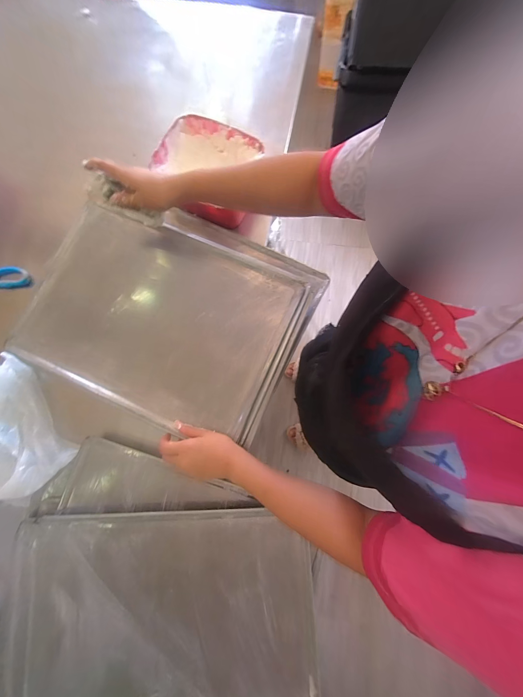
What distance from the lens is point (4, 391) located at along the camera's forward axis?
0.458 m

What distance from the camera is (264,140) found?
584 mm

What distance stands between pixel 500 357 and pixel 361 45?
1.505 metres

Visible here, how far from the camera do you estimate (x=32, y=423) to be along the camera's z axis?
0.454 meters

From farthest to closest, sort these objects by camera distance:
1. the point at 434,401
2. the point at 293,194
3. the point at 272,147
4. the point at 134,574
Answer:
the point at 272,147 → the point at 134,574 → the point at 293,194 → the point at 434,401

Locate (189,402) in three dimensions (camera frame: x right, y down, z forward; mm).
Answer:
(-125, 94, 431)

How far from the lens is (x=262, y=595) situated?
39.2 centimetres

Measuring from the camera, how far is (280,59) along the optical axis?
1.981ft

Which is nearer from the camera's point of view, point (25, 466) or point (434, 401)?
point (434, 401)

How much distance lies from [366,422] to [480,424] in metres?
0.086

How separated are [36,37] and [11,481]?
101.0 cm

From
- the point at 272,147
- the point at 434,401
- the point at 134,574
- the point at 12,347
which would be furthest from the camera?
the point at 272,147

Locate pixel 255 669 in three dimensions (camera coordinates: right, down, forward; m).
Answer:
(-0.010, 0.497, 0.376)

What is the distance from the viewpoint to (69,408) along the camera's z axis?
480 millimetres

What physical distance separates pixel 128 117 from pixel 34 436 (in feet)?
2.310

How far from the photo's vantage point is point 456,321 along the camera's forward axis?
0.550 feet

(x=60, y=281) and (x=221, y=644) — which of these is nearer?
(x=221, y=644)

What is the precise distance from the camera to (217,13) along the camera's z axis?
0.616 meters

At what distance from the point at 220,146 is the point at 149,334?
411 mm

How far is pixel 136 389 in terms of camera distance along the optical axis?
1.433 feet

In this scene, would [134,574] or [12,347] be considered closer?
[134,574]

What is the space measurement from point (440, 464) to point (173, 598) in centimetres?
48.3

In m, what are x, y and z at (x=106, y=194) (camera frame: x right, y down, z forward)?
(-0.246, -0.243, 0.401)
